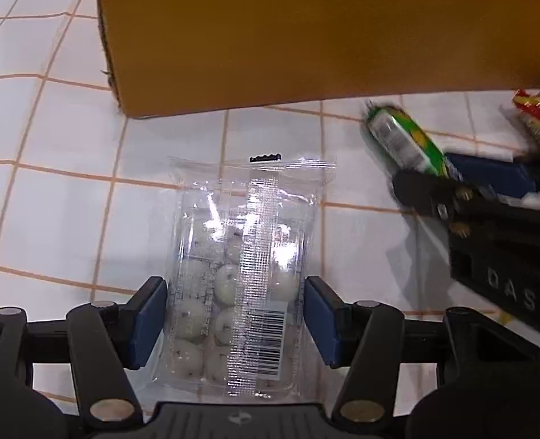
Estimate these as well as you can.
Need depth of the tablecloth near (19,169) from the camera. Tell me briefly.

I'd say 17.6 centimeters.

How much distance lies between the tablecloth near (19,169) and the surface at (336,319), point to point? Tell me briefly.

Straight line: 15.8 centimeters.

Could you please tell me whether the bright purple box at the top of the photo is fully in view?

The box is brown, and it's cut off.

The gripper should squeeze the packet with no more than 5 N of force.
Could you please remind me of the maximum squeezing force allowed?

5 N

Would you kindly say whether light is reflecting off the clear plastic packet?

Yes

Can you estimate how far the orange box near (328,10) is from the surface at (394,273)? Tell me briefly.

Close to 12.1 centimeters.

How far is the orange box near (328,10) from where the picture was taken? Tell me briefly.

Around 15.1 centimeters.

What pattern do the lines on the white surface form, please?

Grid

